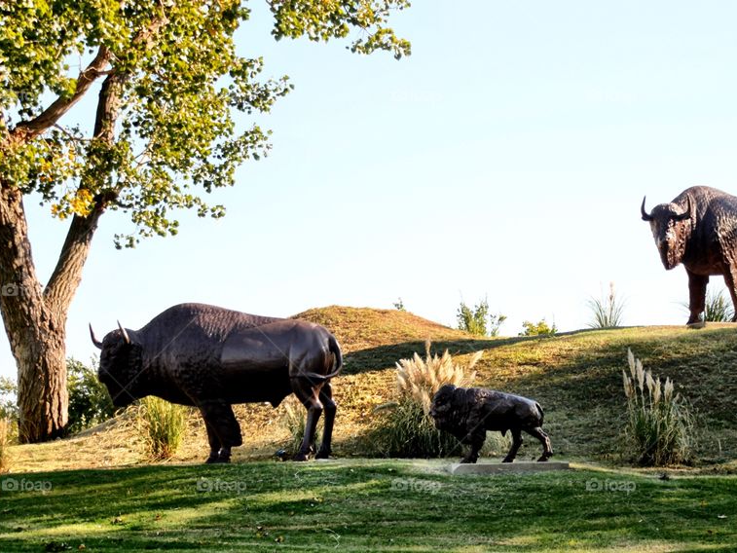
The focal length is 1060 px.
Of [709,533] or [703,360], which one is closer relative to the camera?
[709,533]

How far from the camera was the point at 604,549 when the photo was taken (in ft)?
30.4

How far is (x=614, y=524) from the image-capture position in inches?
402

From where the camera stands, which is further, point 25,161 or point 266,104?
point 266,104

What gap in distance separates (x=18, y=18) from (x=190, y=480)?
8284 millimetres

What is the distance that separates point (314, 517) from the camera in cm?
1059

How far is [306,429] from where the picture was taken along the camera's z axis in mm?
12540

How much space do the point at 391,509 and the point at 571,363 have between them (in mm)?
9413

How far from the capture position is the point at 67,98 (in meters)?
18.0

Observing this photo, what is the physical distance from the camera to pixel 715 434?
16003 mm

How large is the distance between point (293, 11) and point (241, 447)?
864 centimetres

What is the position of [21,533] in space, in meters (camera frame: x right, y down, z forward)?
(-3.44, 2.55, 10.64)

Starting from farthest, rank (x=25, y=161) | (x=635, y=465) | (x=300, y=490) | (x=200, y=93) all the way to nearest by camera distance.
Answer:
(x=200, y=93)
(x=25, y=161)
(x=635, y=465)
(x=300, y=490)

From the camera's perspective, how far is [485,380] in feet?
62.1

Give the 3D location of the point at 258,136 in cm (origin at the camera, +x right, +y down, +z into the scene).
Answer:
(-228, -290, 2204)

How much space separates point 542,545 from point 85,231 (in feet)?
44.8

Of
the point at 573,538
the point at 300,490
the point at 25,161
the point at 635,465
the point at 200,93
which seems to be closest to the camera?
the point at 573,538

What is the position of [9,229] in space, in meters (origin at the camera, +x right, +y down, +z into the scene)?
(-6.50, -0.85, 19.36)

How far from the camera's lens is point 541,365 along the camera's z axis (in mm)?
19545

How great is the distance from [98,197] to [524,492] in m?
12.3

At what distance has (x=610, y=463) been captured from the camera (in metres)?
14.3

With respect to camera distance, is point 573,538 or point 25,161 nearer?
point 573,538

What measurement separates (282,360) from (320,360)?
17.4 inches
